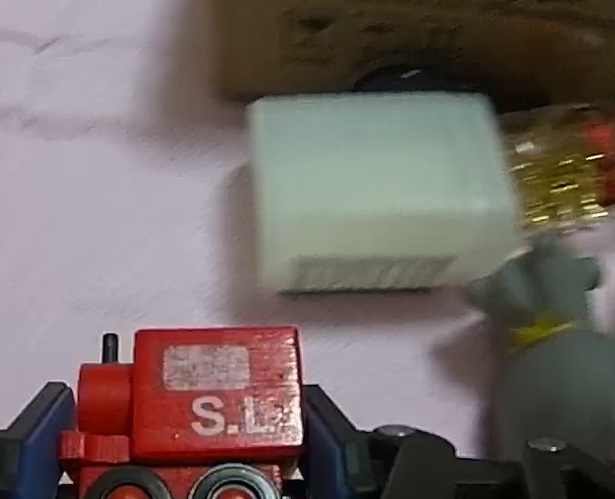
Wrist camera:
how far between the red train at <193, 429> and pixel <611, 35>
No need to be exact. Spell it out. Two hundred fourteen millimetres
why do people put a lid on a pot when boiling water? it traps the heat so the water boils faster.
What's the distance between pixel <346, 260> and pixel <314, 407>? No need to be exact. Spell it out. Eighty-three millimetres
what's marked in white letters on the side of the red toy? the letters s.l
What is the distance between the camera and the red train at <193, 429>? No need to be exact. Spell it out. One hundred thirty-three millimetres
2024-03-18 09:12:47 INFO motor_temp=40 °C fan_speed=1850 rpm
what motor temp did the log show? 40 °c
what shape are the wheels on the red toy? round
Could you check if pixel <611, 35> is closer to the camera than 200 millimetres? No
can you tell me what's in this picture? a red toy vehicle sits between dark gripper fingers, with a pale box, a grey animal figure and a brown box-like object nearby on a light surface.
